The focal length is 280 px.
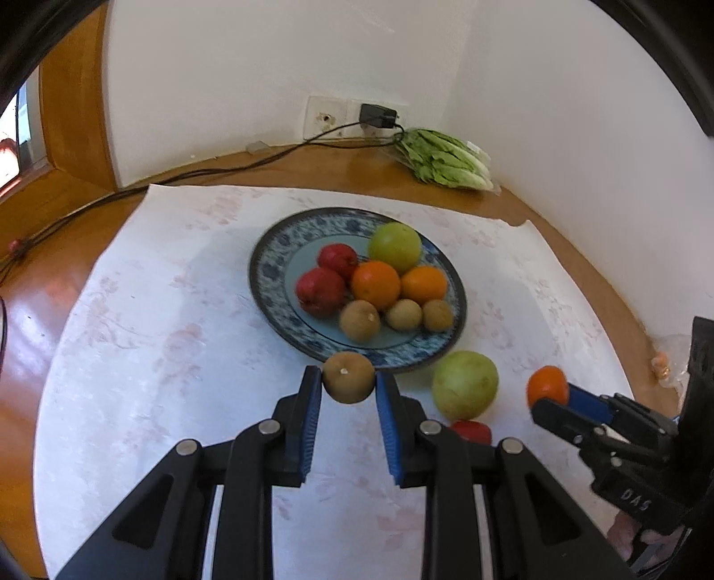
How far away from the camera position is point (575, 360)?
8.61 inches

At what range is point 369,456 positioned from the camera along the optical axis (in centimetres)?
14.1

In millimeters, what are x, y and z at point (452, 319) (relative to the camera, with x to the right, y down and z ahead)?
(79, 10, 191)

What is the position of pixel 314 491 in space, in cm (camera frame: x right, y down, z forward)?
(-1.6, 10.0, 12.3)

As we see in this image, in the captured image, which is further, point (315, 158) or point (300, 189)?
point (315, 158)

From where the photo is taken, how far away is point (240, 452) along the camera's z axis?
2.57 inches

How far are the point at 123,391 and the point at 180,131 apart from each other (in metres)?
0.365

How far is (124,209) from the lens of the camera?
24.7 centimetres

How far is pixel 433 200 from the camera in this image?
0.375 meters

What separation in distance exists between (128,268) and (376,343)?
8.75 inches

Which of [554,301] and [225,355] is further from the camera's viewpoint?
[554,301]

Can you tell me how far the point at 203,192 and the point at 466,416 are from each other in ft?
1.143

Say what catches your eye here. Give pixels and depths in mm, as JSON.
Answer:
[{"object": "blue patterned plate", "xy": [267, 274], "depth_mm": 199}, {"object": "brown round fruit", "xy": [348, 377], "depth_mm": 114}]

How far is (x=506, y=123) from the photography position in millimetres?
460

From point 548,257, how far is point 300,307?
38.7cm

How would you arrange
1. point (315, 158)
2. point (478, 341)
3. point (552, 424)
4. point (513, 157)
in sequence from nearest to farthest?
point (552, 424), point (478, 341), point (315, 158), point (513, 157)

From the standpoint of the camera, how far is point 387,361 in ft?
0.562

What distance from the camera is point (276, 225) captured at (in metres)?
0.224
